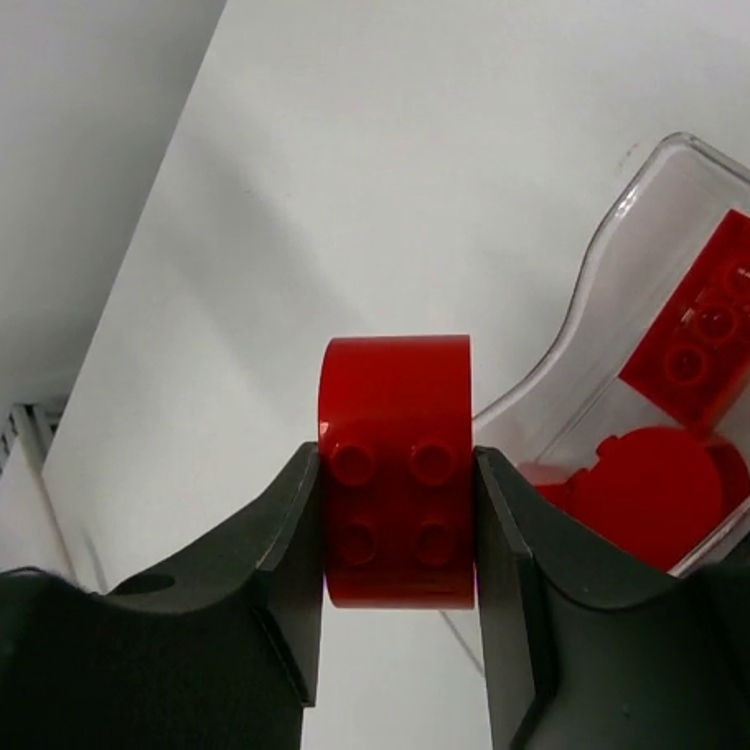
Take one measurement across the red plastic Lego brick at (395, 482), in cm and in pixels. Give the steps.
Physical size: about 5.5 cm
Opposite edges: (394, 339), (397, 606)
Size in pixels = sqrt((397 - 394)^2 + (606 - 339)^2) = 267 px
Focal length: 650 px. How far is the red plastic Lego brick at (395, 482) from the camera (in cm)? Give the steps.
Distance = focal length * physical size / size in pixels = 650 * 5.5 / 267 = 13.4 cm
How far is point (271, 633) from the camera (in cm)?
7.3
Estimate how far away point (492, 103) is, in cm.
29.5
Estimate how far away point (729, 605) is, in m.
0.036
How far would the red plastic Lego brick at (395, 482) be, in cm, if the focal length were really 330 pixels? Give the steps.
Distance = focal length * physical size / size in pixels = 330 * 5.5 / 267 = 6.8 cm
